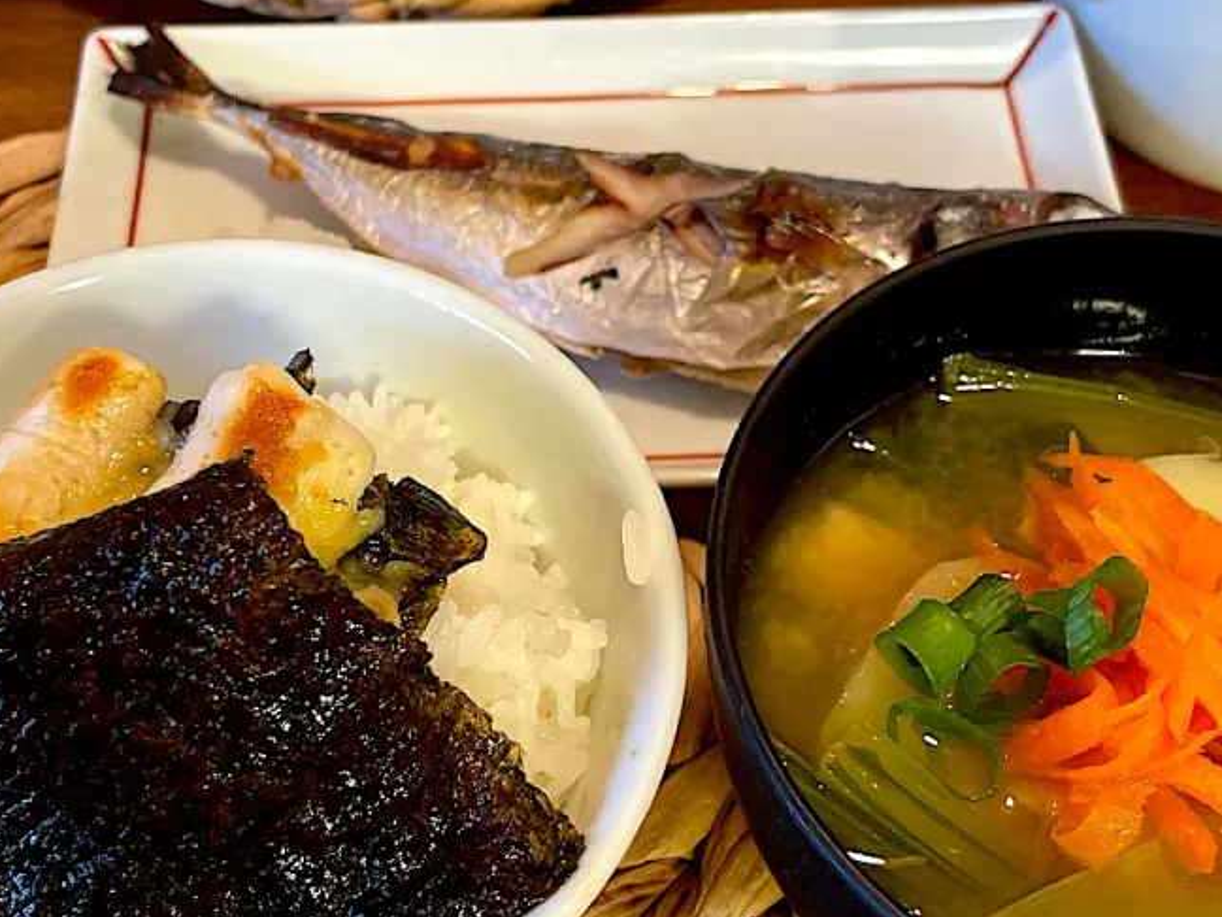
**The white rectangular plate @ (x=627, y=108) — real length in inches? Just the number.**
8.3

